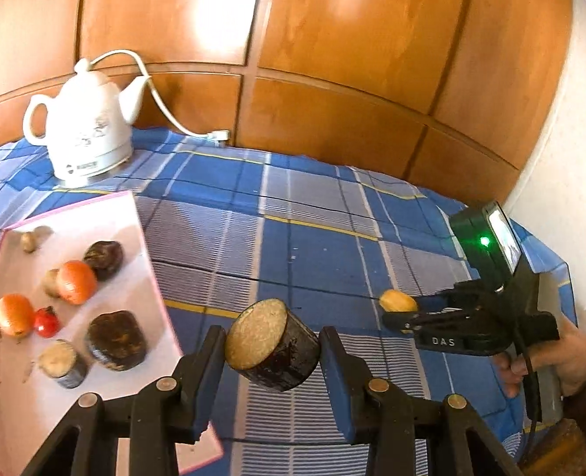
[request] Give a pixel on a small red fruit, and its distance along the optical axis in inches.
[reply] x=45, y=323, 5.6 inches
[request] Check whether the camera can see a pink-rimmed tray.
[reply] Yes.
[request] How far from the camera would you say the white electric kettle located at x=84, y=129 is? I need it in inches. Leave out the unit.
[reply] 10.9
